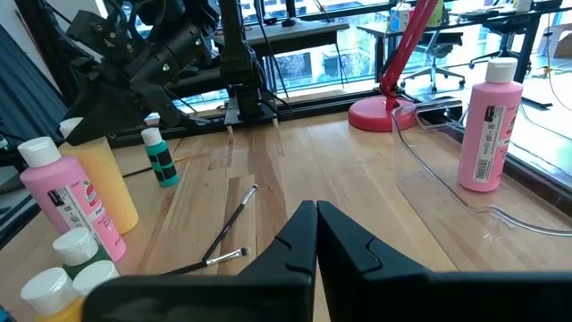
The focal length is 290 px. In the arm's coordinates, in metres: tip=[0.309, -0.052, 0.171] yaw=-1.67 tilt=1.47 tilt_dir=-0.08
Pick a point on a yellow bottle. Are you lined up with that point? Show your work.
Yellow bottle: at (94, 153)
Where the gripper would land if lowered straight down: below the image
Offset right in the image ≈ -0.247 m
Offset up in the image ≈ 0.211 m
Image right, in the arm's axes = (cos(yaw), sin(yaw)) = (cos(-1.67), sin(-1.67)) = (-0.099, -0.995)
Image up, in the arm's axes = (-sin(yaw), cos(yaw)) = (0.995, -0.099)
Move = offset right × image right + offset up × image up = -0.247 × (-0.099, -0.995) + 0.211 × (0.995, -0.099) = (0.234, 0.225) m
New position = tip + move = (0.309, -0.052) + (0.234, 0.225) = (0.543, 0.173) m
Length of the move = √(0.234² + 0.225²) = 0.325 m
Lined up (within 0.02 m)? 0.325 ≥ 0.02, so no
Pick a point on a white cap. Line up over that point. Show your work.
White cap: at (48, 293)
Where the gripper would land if lowered straight down: below the image
Offset right in the image ≈ -0.195 m
Offset up in the image ≈ 0.049 m
Image right, in the arm's axes = (cos(yaw), sin(yaw)) = (cos(-1.67), sin(-1.67)) = (-0.099, -0.995)
Image up, in the arm's axes = (-sin(yaw), cos(yaw)) = (0.995, -0.099)
Move = offset right × image right + offset up × image up = -0.195 × (-0.099, -0.995) + 0.049 × (0.995, -0.099) = (0.068, 0.189) m
New position = tip + move = (0.309, -0.052) + (0.068, 0.189) = (0.377, 0.137) m
Length of the move = √(0.068² + 0.189²) = 0.201 m
Already lined up (within 0.02 m)? 0.201 ≥ 0.02, so no
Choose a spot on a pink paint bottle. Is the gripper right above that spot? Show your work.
Pink paint bottle: at (497, 94)
Where the gripper would land if lowered straight down: below the image
Offset right in the image ≈ 0.214 m
Offset up in the image ≈ 0.231 m
Image right, in the arm's axes = (cos(yaw), sin(yaw)) = (cos(-1.67), sin(-1.67)) = (-0.099, -0.995)
Image up, in the arm's axes = (-sin(yaw), cos(yaw)) = (0.995, -0.099)
Move = offset right × image right + offset up × image up = 0.214 × (-0.099, -0.995) + 0.231 × (0.995, -0.099) = (0.209, -0.236) m
New position = tip + move = (0.309, -0.052) + (0.209, -0.236) = (0.518, -0.288) m
Length of the move = √(0.209² + (-0.236)²) = 0.315 m
Lined up (within 0.02 m)? 0.315 ≥ 0.02, so no
